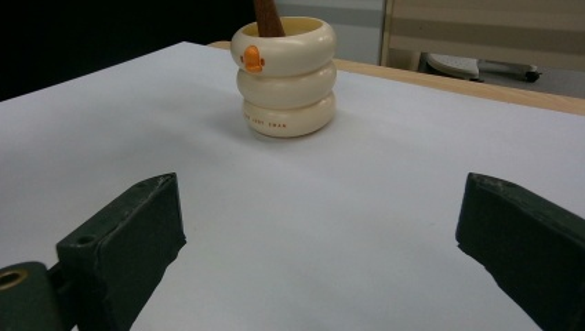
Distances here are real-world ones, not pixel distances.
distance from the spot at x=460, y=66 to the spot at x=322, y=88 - 176 cm
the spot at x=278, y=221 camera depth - 22 cm
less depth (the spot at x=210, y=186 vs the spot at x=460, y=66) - the spot at x=210, y=186
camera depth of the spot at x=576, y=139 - 27 cm
